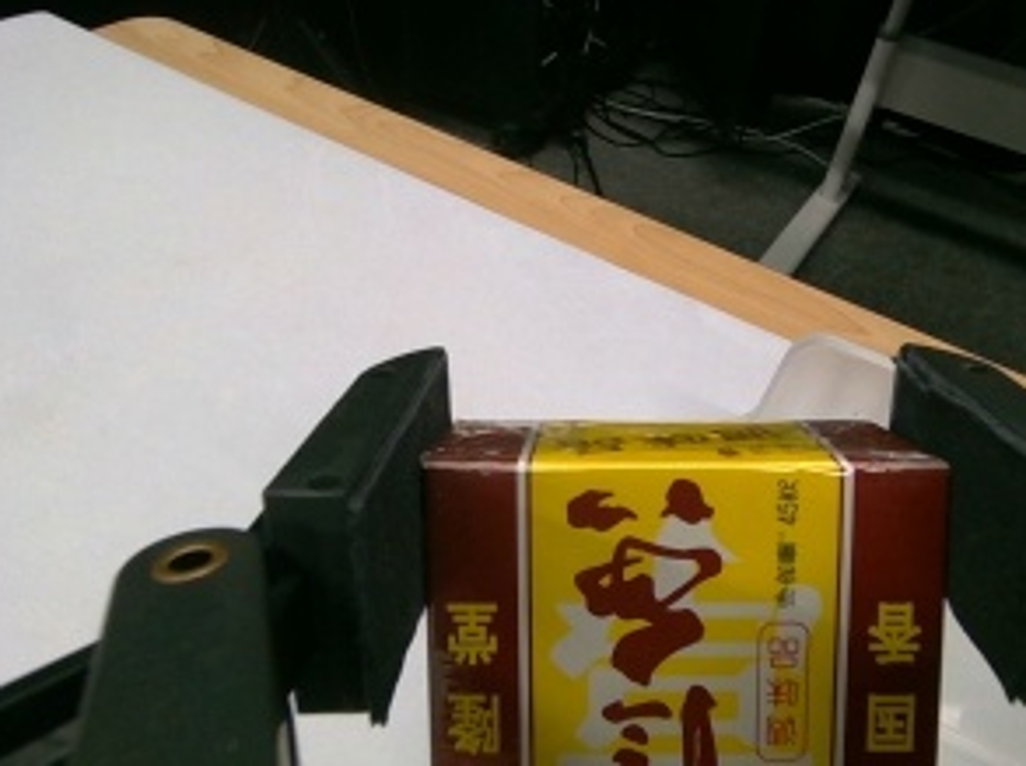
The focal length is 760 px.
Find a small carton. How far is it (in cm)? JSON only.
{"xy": [688, 568], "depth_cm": 7.6}
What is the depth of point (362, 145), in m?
0.46
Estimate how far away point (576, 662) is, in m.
0.08
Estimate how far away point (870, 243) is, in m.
1.64
